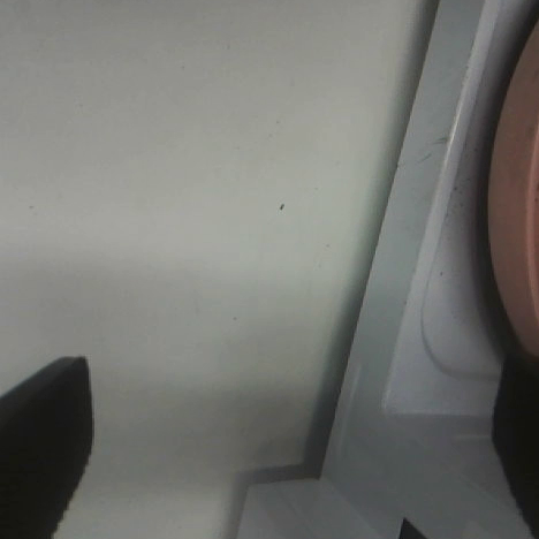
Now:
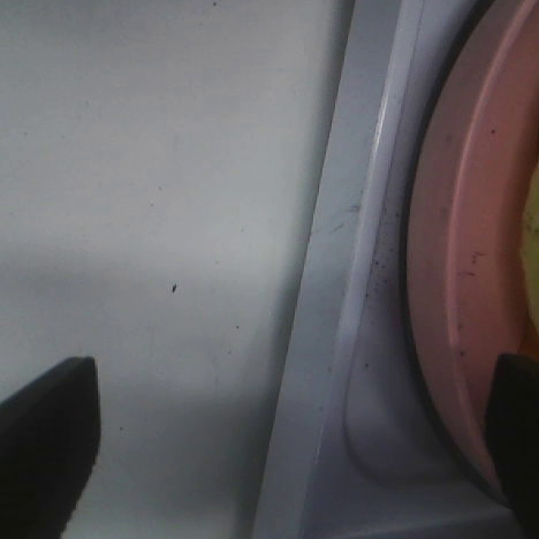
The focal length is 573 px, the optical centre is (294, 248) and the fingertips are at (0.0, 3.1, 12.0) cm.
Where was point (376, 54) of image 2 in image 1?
[466, 14]
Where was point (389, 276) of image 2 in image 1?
[465, 201]
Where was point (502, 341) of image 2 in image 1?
out of view
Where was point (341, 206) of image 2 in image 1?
[429, 140]
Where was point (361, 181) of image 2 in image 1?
[449, 117]
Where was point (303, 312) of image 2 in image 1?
[390, 229]
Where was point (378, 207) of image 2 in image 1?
[463, 140]
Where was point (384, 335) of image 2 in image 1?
[457, 251]
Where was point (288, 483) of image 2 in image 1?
[373, 368]
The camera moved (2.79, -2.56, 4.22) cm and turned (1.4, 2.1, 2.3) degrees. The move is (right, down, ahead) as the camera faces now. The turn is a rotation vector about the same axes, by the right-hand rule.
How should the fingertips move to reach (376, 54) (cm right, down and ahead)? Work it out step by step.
In image 1: (466, 14)
Lens distortion: small
Without the rotation = (466, 14) rotated by (-1.4, -2.1, -2.3) degrees = (433, 26)
Parallax in x = 433 − 376 = 57 px
Pixels from centre = 433 − 294 = 139 px
Depth = (focal length × move right − pixels from centre × move ahead) ÷ parallax = (573 × 2.79 − 139 × 4.22) ÷ 57 = (1598.67 − 586.58) ÷ 57 = 1012.09 ÷ 57 = 17.8 cm
Right of the camera = (x − centre x) × depth ÷ focal length = (376 − 294) × 17.8 ÷ 573 = 2.5 cm
Down from the camera = (y − centre y) × depth ÷ focal length = (54 − 248) × 17.8 ÷ 573 = -6.0 cm
Offset = (right, down, depth) − fingertips = (2.5, -6.0, 17.8) − (0.0, 3.1, 12.0) = (2.5, -9.1, 5.8) cm
Between the fingers? no
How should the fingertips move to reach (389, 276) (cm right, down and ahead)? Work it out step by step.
In image 1: (465, 201)
Lens distortion: small
Without the rotation = (465, 201) rotated by (-1.4, -2.1, -2.3) degrees = (440, 209)
Parallax in y = 209 − 276 = -67 px
Pixels from centre = 209 − 248 = -39 px
Depth = (focal length × move down − pixels from centre × move ahead) ÷ parallax = (573 × (-2.56) − (-39) × 4.22) ÷ (-67) = (-1466.88 − (-164.58)) ÷ (-67) = -1302.3 ÷ (-67) = 19.4 cm
Right of the camera = (x − centre x) × depth ÷ focal length = (389 − 294) × 19.4 ÷ 573 = 3.2 cm
Down from the camera = (y − centre y) × depth ÷ focal length = (276 − 248) × 19.4 ÷ 573 = 0.9 cm
Offset = (right, down, depth) − fingertips = (3.2, 0.9, 19.4) − (0.0, 3.1, 12.0) = (3.2, -2.2, 7.4) cm
Between the fingers? no
